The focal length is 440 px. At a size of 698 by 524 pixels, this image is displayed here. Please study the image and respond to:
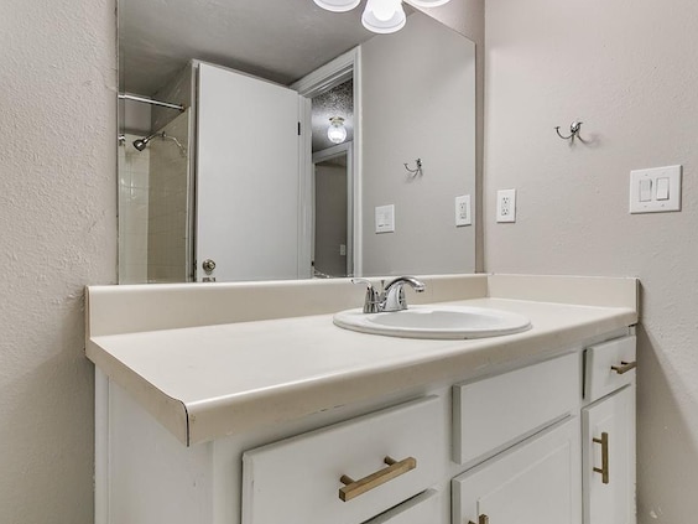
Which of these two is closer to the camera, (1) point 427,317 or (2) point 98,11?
(2) point 98,11

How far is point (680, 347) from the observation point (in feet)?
3.66

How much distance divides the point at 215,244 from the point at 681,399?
3.97 ft

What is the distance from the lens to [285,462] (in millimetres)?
495

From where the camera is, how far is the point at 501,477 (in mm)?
764

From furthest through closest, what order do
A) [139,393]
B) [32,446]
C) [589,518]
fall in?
[589,518]
[32,446]
[139,393]

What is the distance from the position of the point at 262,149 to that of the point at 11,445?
2.45 feet

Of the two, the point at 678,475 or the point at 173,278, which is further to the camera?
the point at 678,475

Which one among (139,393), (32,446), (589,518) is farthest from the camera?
(589,518)

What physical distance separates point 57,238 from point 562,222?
1290 millimetres

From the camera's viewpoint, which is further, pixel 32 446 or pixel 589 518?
pixel 589 518

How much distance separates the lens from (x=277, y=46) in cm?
108

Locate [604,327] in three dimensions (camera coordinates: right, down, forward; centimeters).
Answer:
(59, 15, 101)

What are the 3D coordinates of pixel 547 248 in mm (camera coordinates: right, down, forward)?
(622, -43, 1379)

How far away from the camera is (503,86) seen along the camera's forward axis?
4.94ft

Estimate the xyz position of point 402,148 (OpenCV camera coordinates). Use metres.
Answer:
(0.17, -0.36, 1.39)

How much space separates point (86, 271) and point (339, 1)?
3.08 ft

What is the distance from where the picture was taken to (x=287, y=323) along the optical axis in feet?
3.11

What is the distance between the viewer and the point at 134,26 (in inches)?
34.3

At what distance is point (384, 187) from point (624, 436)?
924 millimetres

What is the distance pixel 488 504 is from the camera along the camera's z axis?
74 cm

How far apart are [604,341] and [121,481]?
1071 millimetres

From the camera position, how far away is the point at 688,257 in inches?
42.8
